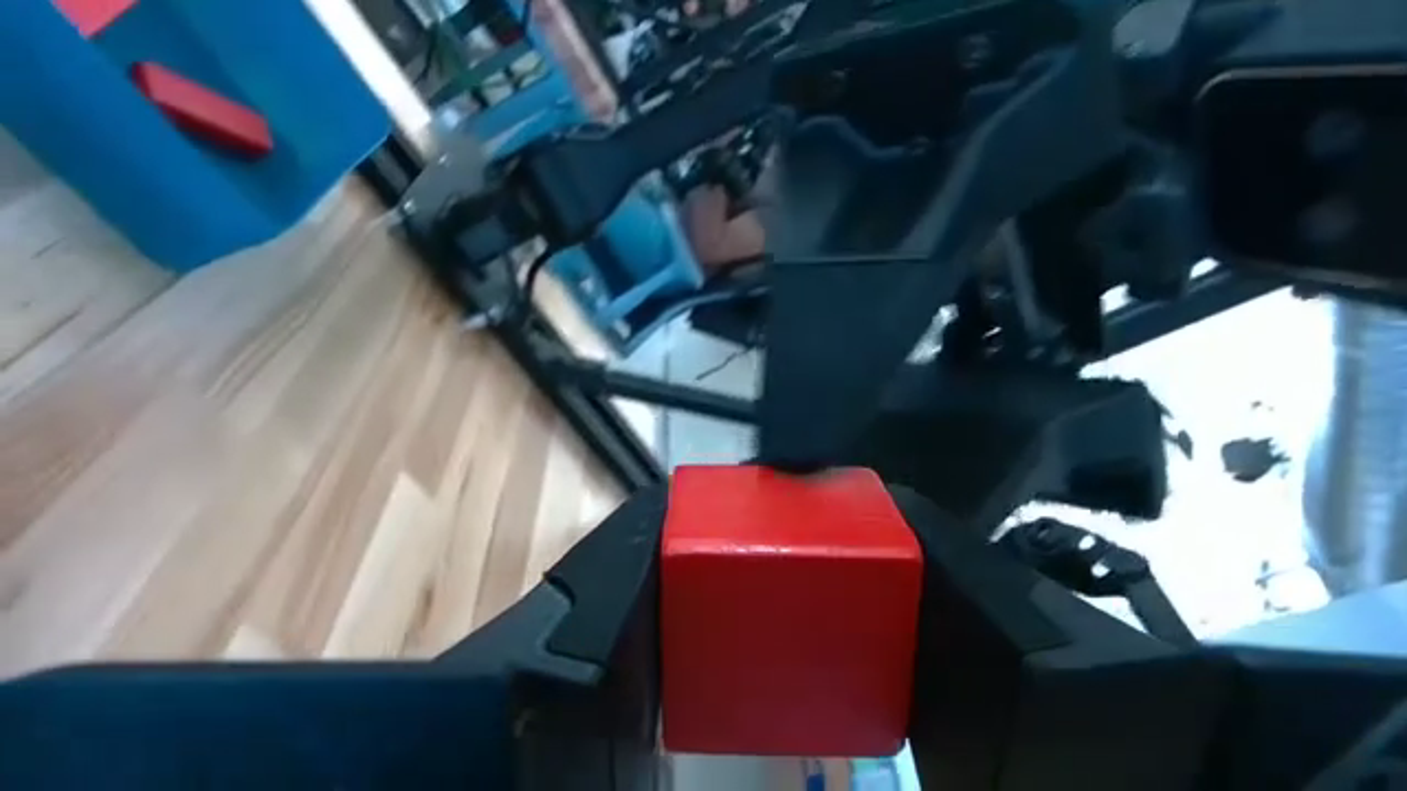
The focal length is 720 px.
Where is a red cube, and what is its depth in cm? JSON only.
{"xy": [788, 550], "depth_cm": 8.3}
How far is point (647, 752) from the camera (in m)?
0.088
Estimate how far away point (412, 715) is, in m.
0.035
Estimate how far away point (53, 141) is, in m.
0.313
